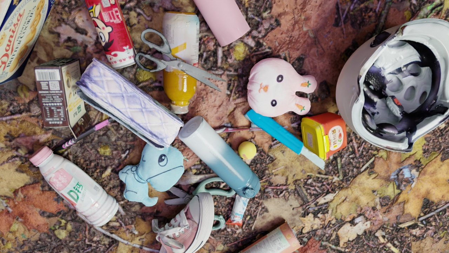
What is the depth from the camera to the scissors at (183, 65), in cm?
56.9
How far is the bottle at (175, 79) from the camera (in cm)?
61.5
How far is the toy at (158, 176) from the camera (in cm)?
69.0
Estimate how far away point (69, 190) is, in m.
0.624
